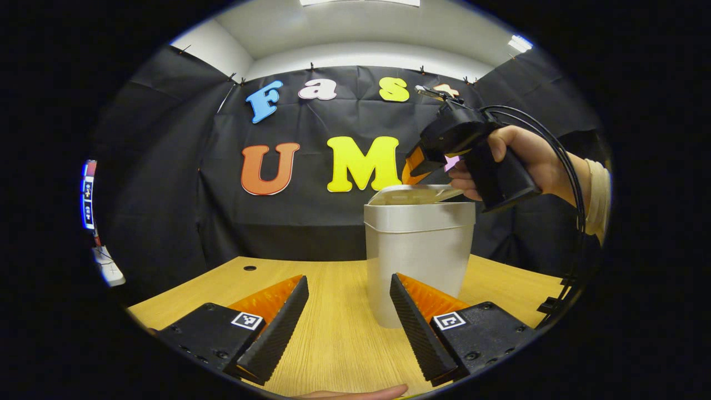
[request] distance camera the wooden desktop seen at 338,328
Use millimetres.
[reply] Looks like 259 millimetres.
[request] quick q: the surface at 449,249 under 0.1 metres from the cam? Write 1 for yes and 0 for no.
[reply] 0
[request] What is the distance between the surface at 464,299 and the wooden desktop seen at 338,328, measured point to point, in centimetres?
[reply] Around 30.5 centimetres, point to point.
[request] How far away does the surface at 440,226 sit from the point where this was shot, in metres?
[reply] About 0.237 metres from the camera.
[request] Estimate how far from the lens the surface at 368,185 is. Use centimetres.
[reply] The depth is 76.2 centimetres.
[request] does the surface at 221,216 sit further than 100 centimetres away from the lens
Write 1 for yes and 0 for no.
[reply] 0
